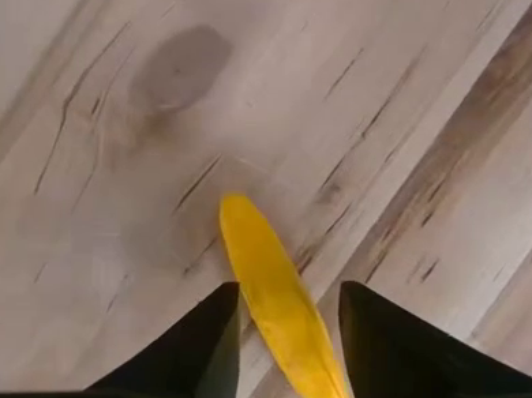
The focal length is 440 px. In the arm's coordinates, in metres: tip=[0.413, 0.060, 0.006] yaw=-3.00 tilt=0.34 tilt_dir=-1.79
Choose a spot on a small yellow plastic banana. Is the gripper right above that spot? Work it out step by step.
Small yellow plastic banana: at (289, 323)
Spot straight below the gripper: (295, 296)
Gap right in the picture ≈ -0.002 m
Gap up in the picture ≈ -0.007 m
Picture right, in the arm's axes = (cos(yaw), sin(yaw)) = (cos(-3.00), sin(-3.00)) = (-0.990, -0.141)
Picture up, in the arm's axes = (-sin(yaw), cos(yaw)) = (0.141, -0.990)
Move = gap right · picture right + gap up · picture up = -0.002 · (-0.990, -0.141) + (-0.007) · (0.141, -0.990) = (0.001, 0.007) m
Goal = tip + move = (0.413, 0.060) + (0.001, 0.007) = (0.414, 0.067) m
Length of the move = √(0.001² + 0.007²) = 0.007 m
Lined up (within 0.02 m)? 0.007 < 0.02, so yes
